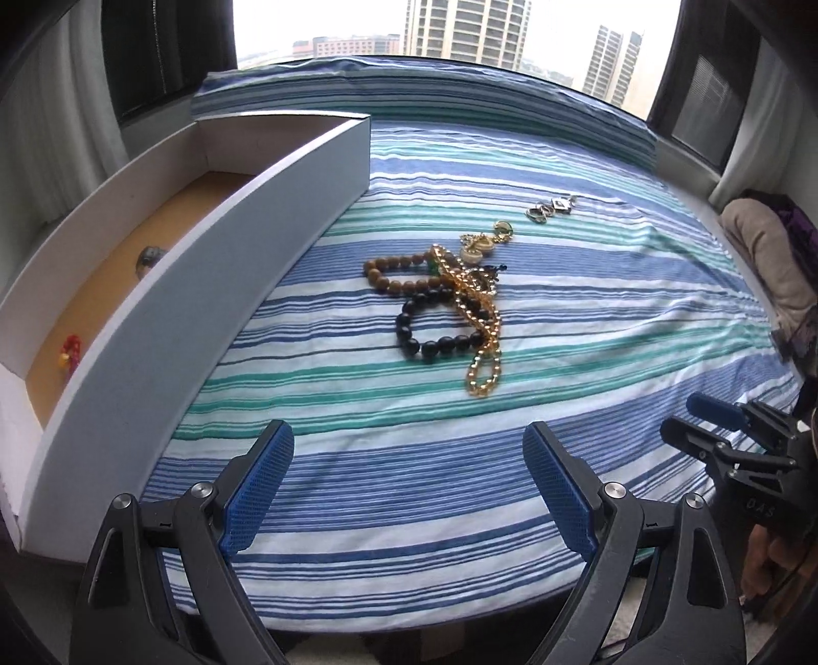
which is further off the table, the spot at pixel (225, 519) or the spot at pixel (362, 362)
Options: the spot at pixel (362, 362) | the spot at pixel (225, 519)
the spot at pixel (225, 519)
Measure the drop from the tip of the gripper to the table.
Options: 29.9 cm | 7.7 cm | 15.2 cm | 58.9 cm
7.7 cm
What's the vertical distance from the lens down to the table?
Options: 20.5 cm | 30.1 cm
20.5 cm
